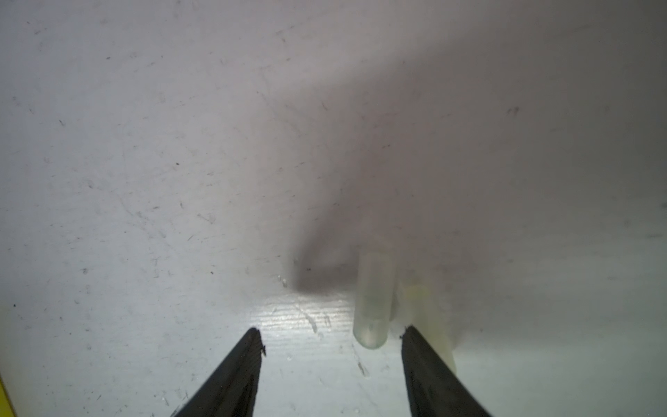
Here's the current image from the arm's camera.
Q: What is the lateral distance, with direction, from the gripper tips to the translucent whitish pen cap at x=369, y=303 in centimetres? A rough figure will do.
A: right 2
